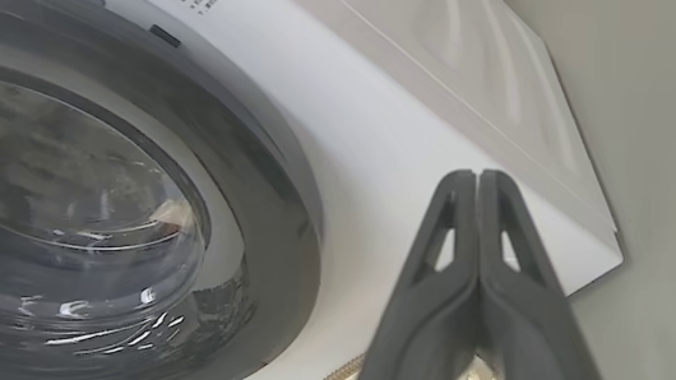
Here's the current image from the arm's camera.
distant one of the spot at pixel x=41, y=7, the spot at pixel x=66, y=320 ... the spot at pixel x=66, y=320
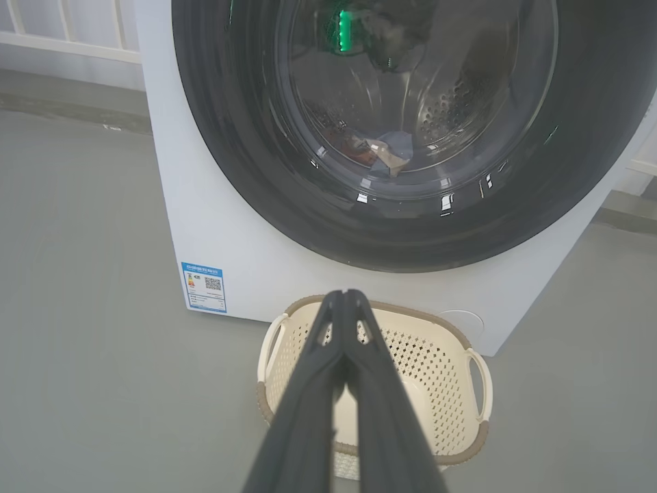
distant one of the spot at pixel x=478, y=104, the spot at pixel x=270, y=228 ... the spot at pixel x=270, y=228
